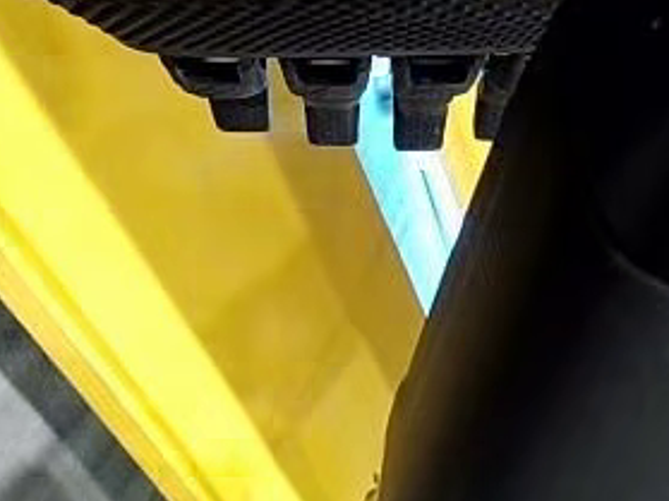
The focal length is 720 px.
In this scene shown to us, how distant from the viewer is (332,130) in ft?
0.559

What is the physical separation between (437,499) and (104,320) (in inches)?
21.53

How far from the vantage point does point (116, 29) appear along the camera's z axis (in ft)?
0.283

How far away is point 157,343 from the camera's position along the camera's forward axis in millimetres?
636

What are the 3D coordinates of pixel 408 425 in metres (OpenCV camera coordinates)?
(0.009, 0.020, 0.085)

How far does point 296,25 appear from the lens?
83 mm

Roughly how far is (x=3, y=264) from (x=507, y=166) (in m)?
0.520

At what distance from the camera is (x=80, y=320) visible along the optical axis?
57.0cm

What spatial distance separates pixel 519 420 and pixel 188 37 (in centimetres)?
5.8

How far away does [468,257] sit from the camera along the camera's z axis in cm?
7.3

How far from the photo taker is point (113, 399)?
600mm

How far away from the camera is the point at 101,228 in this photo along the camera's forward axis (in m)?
0.593

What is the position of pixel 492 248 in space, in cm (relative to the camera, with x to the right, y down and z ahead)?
(1.5, 0.0, 6.9)

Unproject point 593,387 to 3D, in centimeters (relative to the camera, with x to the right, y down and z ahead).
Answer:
(2.3, 1.2, 6.4)

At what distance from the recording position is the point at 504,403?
0.070m
